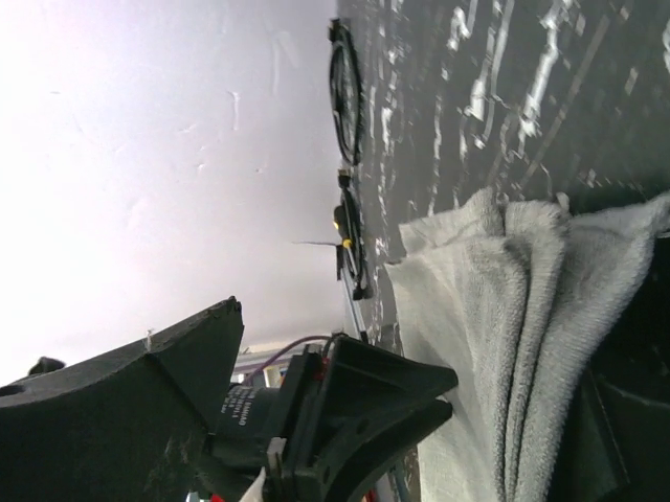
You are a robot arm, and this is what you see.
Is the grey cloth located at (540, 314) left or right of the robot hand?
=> right
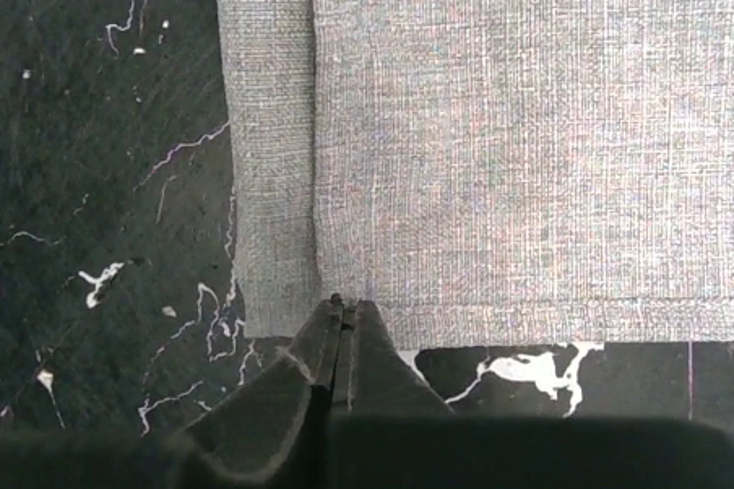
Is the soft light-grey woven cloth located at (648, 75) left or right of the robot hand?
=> right
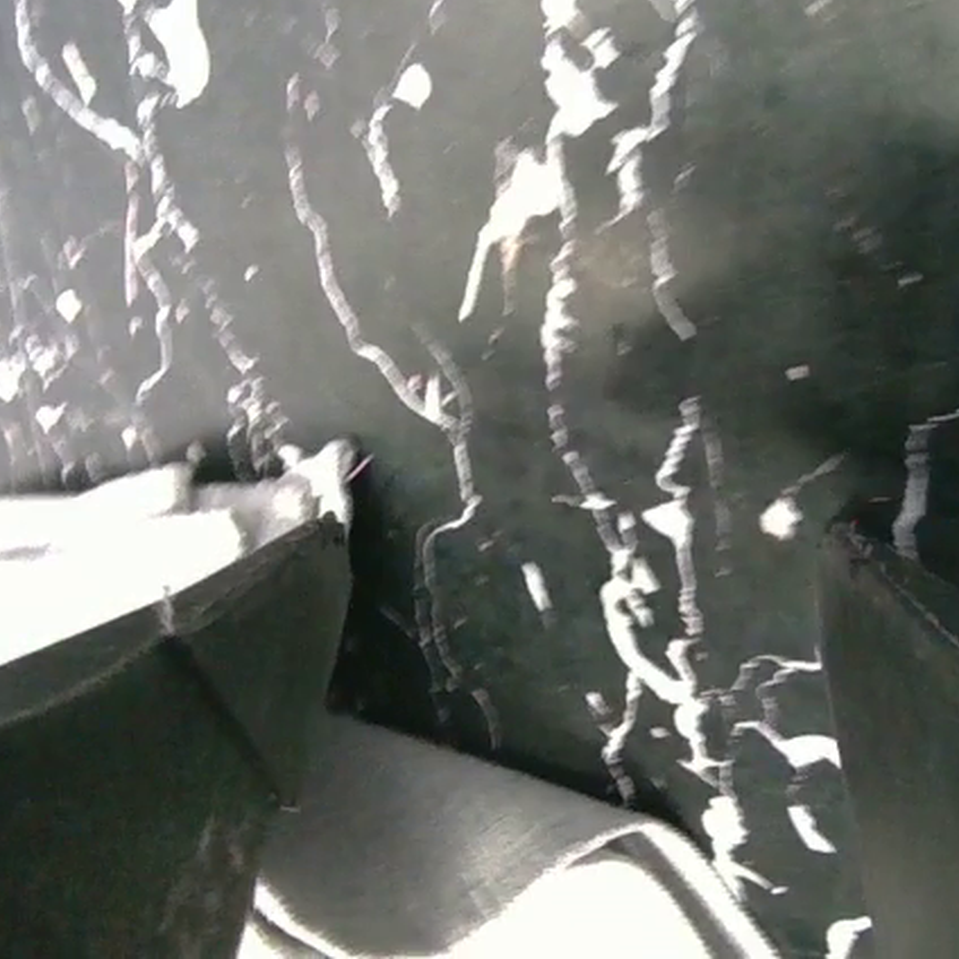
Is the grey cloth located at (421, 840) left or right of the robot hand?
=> left
